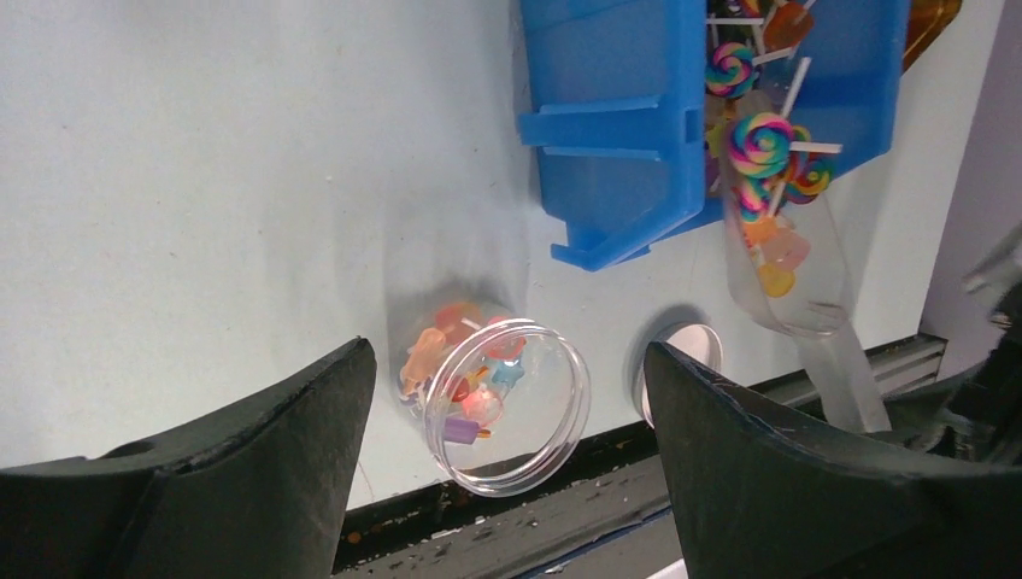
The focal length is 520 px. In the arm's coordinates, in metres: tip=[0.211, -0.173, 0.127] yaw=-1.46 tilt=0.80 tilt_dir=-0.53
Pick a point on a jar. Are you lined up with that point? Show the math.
Jar: at (491, 374)
Spot straight below the gripper: (375, 271)
Offset right in the image ≈ 0.055 m
Offset up in the image ≈ -0.063 m
Image right, in the arm's axes = (cos(yaw), sin(yaw)) = (cos(-1.46), sin(-1.46)) = (0.111, -0.994)
Image up, in the arm's axes = (-sin(yaw), cos(yaw)) = (0.994, 0.111)
Move = offset right * image right + offset up * image up = 0.055 * (0.111, -0.994) + (-0.063) * (0.994, 0.111) = (-0.057, -0.062) m
New position = tip + move = (0.211, -0.173) + (-0.057, -0.062) = (0.154, -0.235) m
Distance to move = sqrt((-0.057)^2 + (-0.062)^2) = 0.084 m
Lined up (within 0.02 m)? 0.084 >= 0.02, so no
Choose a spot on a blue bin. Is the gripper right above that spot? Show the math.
Blue bin: at (611, 129)
Spot straight below the gripper: (375, 271)
Offset right in the image ≈ 0.076 m
Offset up in the image ≈ 0.064 m
Image right, in the arm's axes = (cos(yaw), sin(yaw)) = (cos(-1.46), sin(-1.46)) = (0.111, -0.994)
Image up, in the arm's axes = (-sin(yaw), cos(yaw)) = (0.994, 0.111)
Move = offset right * image right + offset up * image up = 0.076 * (0.111, -0.994) + 0.064 * (0.994, 0.111) = (0.072, -0.068) m
New position = tip + move = (0.211, -0.173) + (0.072, -0.068) = (0.283, -0.241) m
Distance to move = sqrt(0.072^2 + (-0.068)^2) = 0.099 m
Lined up (within 0.02 m)? 0.099 >= 0.02, so no
